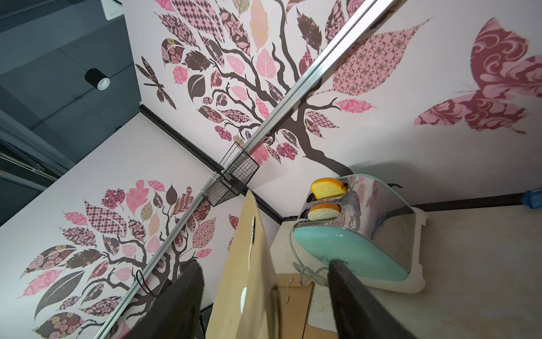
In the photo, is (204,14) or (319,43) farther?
(204,14)

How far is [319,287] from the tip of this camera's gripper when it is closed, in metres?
0.599

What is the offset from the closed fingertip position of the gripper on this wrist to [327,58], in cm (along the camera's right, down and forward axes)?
(11.7, -23.3, 25.9)

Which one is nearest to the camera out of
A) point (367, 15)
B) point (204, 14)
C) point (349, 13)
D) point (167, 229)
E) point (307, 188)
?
point (367, 15)

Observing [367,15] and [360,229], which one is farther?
[360,229]

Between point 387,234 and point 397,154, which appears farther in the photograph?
point 397,154

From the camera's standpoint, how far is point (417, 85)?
1.105ft

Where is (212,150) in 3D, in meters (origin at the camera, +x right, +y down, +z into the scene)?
(-0.263, -0.062, 0.961)

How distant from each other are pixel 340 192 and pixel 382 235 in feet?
0.401

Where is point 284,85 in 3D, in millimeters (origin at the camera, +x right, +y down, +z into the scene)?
(51, -182, 480)

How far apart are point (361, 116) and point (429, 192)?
0.863 ft

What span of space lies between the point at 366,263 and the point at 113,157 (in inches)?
41.43

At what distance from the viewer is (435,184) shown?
0.453 metres

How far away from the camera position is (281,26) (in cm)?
38.5

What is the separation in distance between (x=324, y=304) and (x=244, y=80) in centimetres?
62.6

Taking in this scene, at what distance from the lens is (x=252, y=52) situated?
0.459m

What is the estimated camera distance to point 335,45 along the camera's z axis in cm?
32.9

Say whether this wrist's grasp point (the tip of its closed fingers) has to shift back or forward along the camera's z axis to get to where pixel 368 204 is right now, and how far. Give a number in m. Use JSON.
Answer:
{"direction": "forward", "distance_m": 0.311}

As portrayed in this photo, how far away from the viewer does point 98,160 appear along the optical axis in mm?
849

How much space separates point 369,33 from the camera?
32.0 cm

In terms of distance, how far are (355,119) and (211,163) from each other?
0.787m

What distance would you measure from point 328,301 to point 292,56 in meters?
0.597

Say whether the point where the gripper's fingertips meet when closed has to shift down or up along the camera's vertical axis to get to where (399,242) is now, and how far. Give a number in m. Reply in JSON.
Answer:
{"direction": "down", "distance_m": 0.102}

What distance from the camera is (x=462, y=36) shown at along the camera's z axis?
10.54 inches

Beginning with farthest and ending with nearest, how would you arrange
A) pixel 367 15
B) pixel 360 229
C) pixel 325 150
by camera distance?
1. pixel 325 150
2. pixel 360 229
3. pixel 367 15

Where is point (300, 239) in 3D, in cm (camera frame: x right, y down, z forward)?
(9.6, 19.0, 50.9)

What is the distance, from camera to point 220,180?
102.2cm
